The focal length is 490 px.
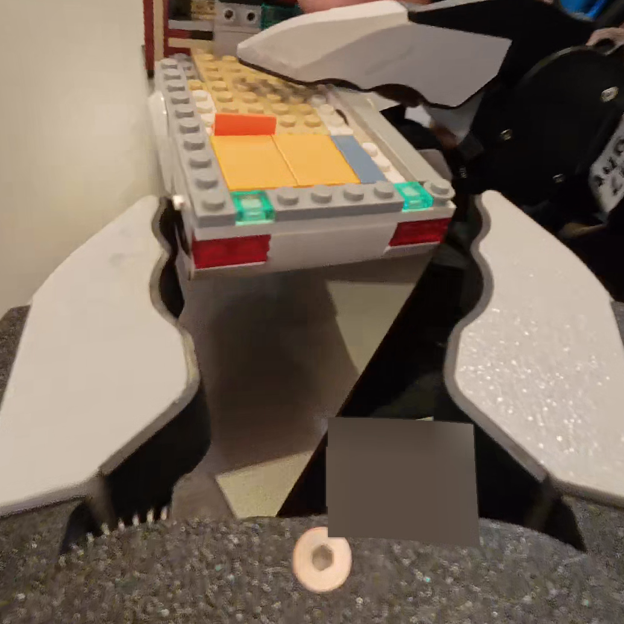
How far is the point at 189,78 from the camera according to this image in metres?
0.15

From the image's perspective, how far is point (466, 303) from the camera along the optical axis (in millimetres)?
106

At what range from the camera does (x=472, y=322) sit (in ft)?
0.28

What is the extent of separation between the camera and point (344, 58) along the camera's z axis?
144mm

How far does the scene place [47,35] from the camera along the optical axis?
0.26 meters

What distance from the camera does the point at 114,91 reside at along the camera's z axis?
245 millimetres

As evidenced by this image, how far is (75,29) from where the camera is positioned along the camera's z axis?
0.892ft

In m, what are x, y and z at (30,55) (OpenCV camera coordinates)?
(-0.153, -0.142, 0.247)

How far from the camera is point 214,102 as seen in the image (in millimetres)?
138

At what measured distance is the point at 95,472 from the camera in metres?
0.07
